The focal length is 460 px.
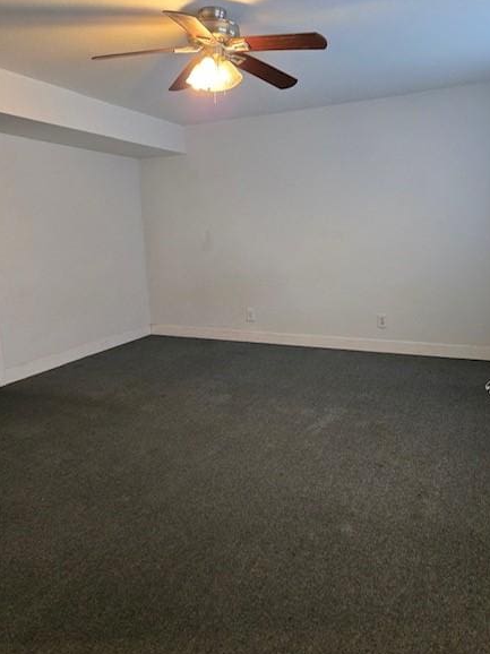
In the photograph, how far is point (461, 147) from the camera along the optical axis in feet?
12.9

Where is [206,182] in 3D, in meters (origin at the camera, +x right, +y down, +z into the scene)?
(-0.42, -1.58, 5.06)

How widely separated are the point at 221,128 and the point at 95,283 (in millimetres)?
2107

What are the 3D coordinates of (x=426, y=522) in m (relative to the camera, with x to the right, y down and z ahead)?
(0.78, 0.84, 1.98)

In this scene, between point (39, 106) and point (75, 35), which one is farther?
point (39, 106)

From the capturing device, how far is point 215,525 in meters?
2.03

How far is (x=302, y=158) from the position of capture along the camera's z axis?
453 centimetres

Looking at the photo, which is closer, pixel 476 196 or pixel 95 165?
pixel 476 196

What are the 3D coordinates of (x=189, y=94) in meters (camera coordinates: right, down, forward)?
(-0.46, -1.91, 3.79)

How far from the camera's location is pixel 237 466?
2.51 m

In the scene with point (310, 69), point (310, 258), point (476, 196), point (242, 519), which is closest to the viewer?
point (242, 519)

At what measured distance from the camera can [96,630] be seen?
1.51m

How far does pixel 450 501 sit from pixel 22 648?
5.86 ft

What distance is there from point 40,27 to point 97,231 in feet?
8.23

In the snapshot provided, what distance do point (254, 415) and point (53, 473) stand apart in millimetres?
1290

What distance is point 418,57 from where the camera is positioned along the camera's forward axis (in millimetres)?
3081

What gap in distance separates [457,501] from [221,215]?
3766mm

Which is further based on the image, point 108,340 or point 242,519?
point 108,340

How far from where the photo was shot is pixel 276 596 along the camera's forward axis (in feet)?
5.31

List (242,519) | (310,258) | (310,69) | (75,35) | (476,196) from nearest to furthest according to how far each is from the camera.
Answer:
(242,519), (75,35), (310,69), (476,196), (310,258)

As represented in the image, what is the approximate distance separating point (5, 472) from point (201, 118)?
3691mm

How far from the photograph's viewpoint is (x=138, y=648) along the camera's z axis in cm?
144

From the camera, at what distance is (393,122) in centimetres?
411
